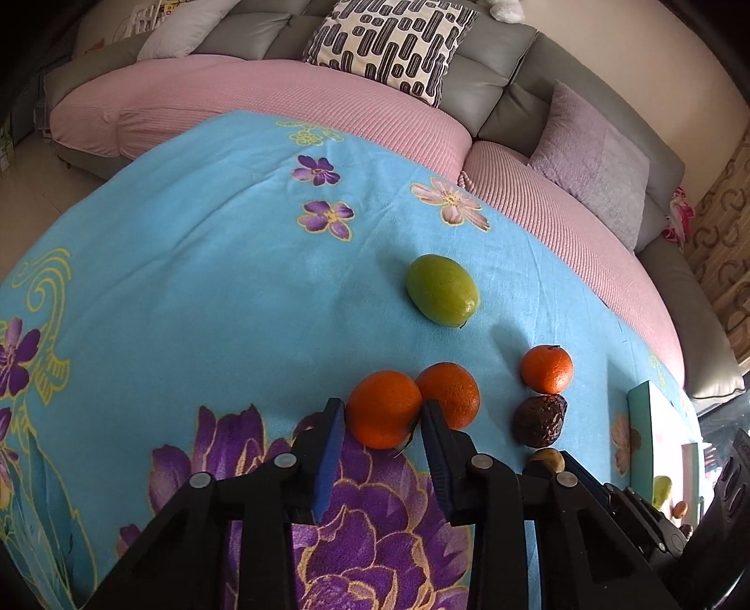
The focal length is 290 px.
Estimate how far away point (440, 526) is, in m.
0.113
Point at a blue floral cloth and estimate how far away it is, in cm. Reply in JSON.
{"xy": [183, 323], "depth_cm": 11.5}
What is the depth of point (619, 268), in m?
0.412
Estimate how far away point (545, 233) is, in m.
0.357
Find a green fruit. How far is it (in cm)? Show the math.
Pixel: (438, 285)
Opposite edges: (414, 261), (469, 317)
Span in the image = √((469 − 414)² + (317 − 261)²) = 78 px
Real span ≈ 4.7 cm
Depth = focal length × real span ÷ span in the image = 290 × 4.7 ÷ 78 = 17.5 cm
